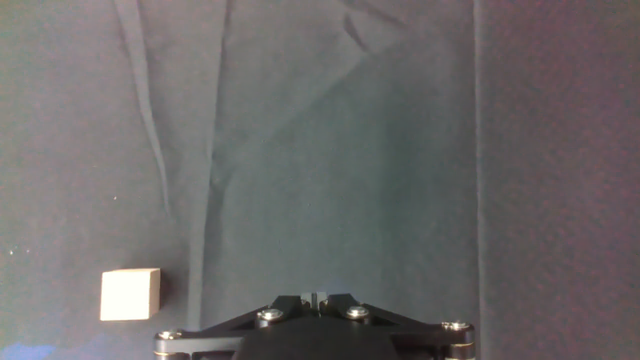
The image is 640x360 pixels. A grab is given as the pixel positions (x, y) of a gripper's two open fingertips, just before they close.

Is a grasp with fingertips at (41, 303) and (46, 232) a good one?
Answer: No

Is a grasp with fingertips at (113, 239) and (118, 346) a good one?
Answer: Yes

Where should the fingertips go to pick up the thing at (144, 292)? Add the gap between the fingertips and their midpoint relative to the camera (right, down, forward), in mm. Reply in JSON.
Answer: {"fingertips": [[96, 292], [175, 290]], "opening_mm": 52, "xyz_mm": [-128, 79, 310]}

